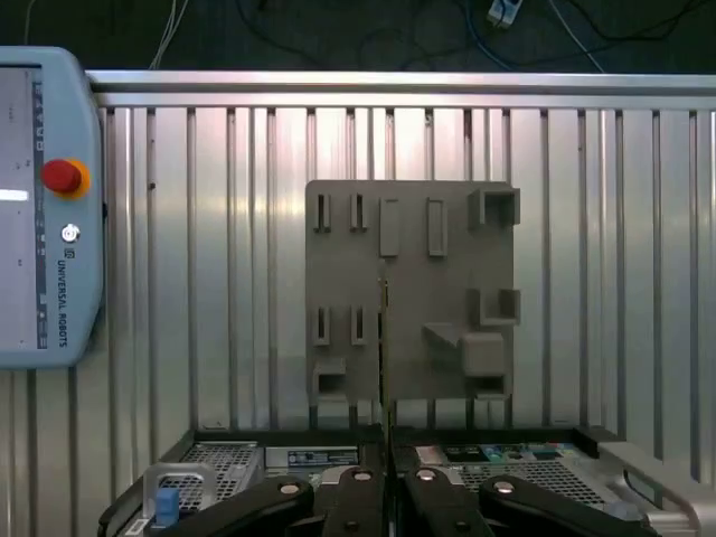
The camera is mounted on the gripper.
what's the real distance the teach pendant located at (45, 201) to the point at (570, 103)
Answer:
51.7 centimetres
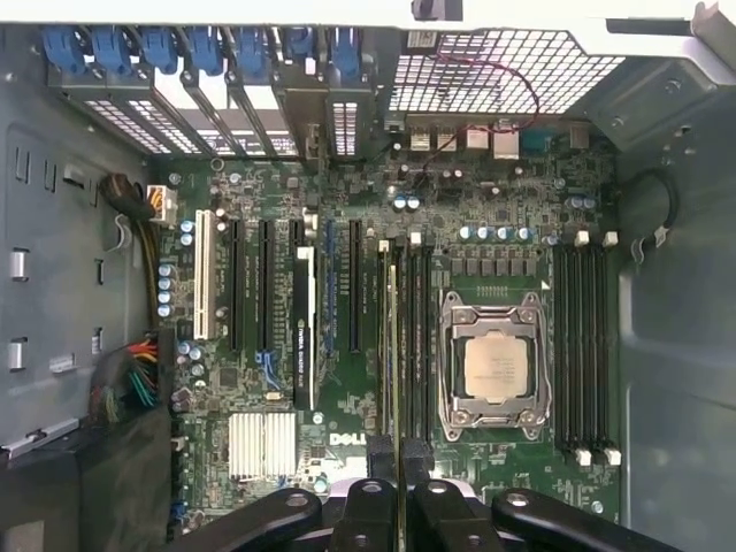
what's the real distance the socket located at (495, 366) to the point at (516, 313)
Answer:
4.0 centimetres
